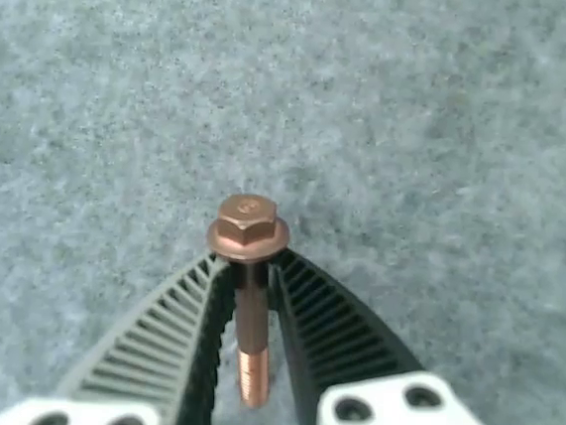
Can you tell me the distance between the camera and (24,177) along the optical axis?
0.548 ft

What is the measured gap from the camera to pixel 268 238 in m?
0.121

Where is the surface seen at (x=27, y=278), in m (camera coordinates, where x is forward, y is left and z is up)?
(0.162, 0.092, -0.024)

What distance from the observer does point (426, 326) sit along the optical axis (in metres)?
0.159

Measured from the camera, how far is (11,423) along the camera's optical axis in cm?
7.1

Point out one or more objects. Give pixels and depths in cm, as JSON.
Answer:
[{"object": "copper bolt", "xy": [251, 312], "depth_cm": 12.9}]

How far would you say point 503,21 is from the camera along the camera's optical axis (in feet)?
0.583

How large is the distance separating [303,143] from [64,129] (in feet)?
0.295

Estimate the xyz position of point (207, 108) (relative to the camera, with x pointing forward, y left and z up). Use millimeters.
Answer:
(171, 29, 40)

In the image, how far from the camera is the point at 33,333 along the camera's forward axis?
159mm

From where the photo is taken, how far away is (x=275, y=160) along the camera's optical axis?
168 millimetres

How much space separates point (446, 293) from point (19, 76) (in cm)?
17.9

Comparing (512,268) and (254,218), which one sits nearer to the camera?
(254,218)

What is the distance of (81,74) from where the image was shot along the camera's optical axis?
17.2 cm

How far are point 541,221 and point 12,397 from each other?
0.199 metres

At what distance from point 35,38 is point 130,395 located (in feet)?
0.503

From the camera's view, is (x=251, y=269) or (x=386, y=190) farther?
(x=386, y=190)
